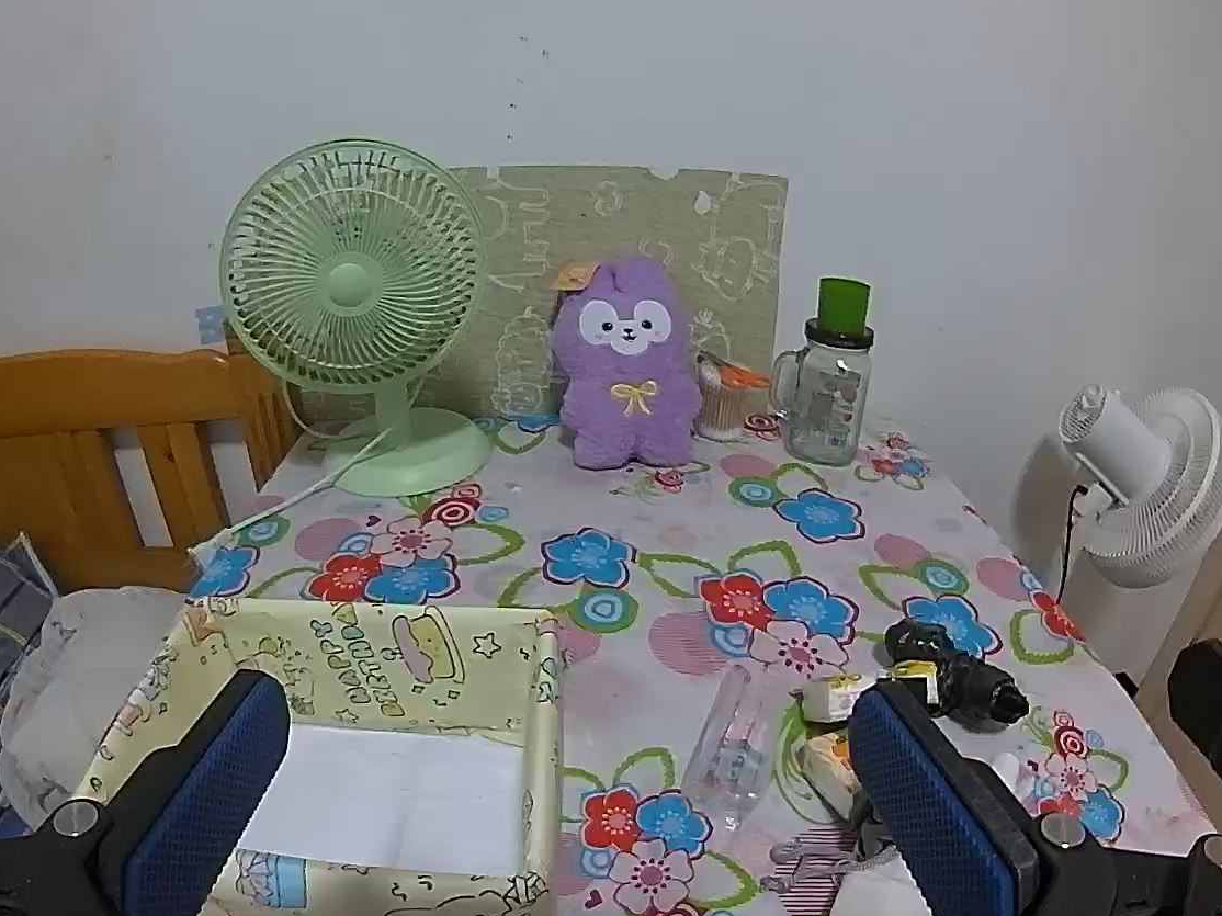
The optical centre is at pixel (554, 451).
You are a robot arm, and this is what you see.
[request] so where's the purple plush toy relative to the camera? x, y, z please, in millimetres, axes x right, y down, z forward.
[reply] (55, -130, 641)
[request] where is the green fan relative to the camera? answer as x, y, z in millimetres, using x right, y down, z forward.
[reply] (-160, -174, 472)
